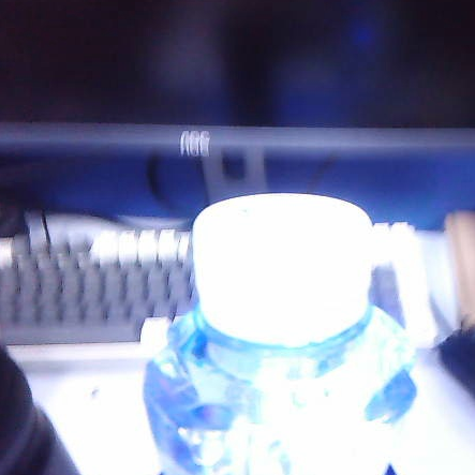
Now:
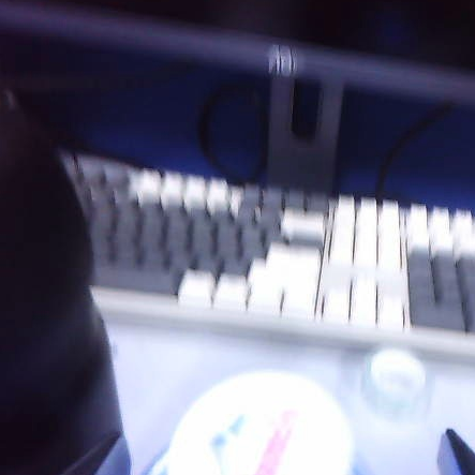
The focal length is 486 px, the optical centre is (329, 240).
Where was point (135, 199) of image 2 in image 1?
[97, 262]
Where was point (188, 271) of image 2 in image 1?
[147, 319]
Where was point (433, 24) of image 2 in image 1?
[303, 92]
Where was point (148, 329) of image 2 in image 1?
[122, 371]
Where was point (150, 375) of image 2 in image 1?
[127, 410]
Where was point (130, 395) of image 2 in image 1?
[112, 429]
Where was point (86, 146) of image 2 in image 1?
[54, 207]
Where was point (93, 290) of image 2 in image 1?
[69, 348]
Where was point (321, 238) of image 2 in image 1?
hidden
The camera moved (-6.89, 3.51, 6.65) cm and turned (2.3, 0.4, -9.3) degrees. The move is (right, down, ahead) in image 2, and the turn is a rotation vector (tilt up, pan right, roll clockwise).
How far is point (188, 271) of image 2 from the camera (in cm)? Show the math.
In image 1: (147, 319)
Lens distortion: small
Corrected for the turn = (147, 319) rotated by (-2.3, -0.4, 9.3) degrees = (130, 308)
Parallax in x = 130 - 188 = -58 px
Pixels from centre = 130 - 329 = -199 px
Depth = (focal length × move right - pixels from centre × move ahead) / parallax = (486 × (-6.89) - (-199) × 6.65) / (-58) = (-3348.54 - (-1323.35)) / (-58) = -2025.19 / (-58) = 34.9 cm
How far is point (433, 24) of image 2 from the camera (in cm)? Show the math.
In image 1: (303, 92)
Lens distortion: small
Corrected for the turn = (303, 92) rotated by (-2.3, -0.4, 9.3) degrees = (322, 110)
Parallax in x = 322 - 433 = -111 px
Pixels from centre = 322 - 329 = -7 px
Depth = (focal length × move right - pixels from centre × move ahead) / parallax = (486 × (-6.89) - (-7) × 6.65) / (-111) = (-3348.54 - (-46.55)) / (-111) = -3301.99 / (-111) = 29.7 cm
